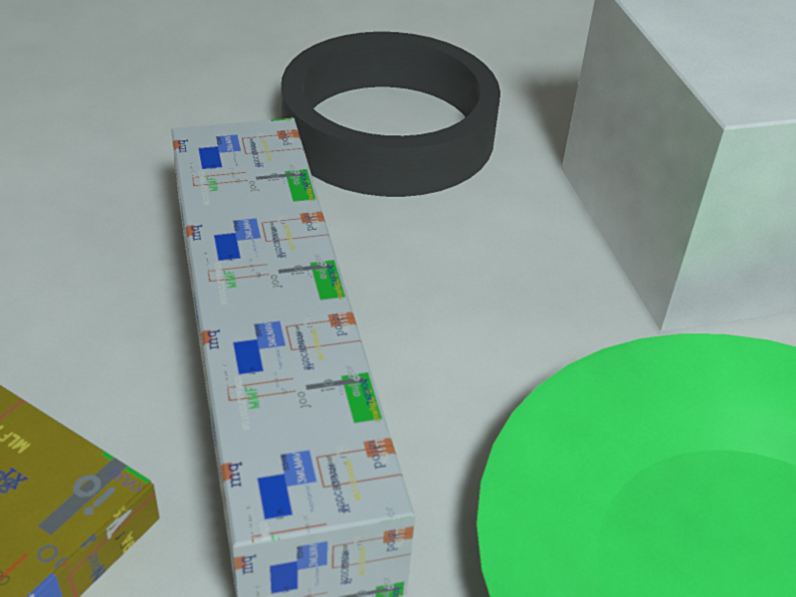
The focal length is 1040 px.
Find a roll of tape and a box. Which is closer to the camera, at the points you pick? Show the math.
Roll of tape: at (392, 154), depth: about 40.8 cm
Box: at (287, 374), depth: about 29.4 cm
Compare the depths: 29.4 < 40.8
Closer: box
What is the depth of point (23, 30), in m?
0.504
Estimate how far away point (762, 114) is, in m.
0.319
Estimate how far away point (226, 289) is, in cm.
31.9
